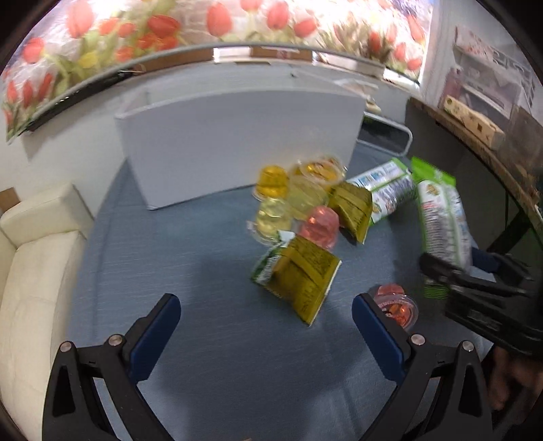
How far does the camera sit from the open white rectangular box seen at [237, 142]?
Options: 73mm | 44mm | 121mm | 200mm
200mm
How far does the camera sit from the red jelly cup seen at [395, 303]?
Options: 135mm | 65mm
135mm
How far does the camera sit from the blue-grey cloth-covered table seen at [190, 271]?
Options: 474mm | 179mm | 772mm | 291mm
179mm
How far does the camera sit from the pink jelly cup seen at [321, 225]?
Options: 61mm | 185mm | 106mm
185mm
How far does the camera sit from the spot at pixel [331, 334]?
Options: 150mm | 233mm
150mm
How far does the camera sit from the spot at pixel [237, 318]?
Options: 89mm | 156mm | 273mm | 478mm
156mm
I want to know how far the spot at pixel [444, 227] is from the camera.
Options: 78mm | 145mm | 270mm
145mm
